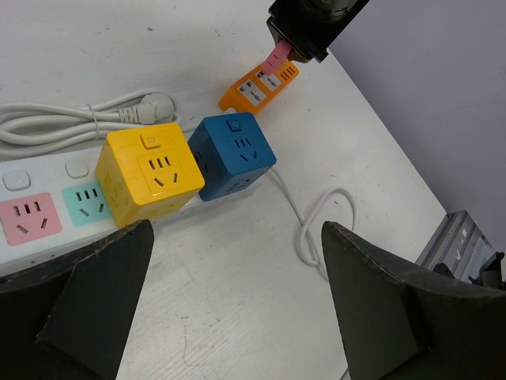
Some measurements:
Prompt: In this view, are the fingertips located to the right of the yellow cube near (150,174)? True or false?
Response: true

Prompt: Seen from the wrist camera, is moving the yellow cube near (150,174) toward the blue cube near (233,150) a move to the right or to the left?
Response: right

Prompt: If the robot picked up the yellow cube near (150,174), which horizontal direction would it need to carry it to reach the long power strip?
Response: left

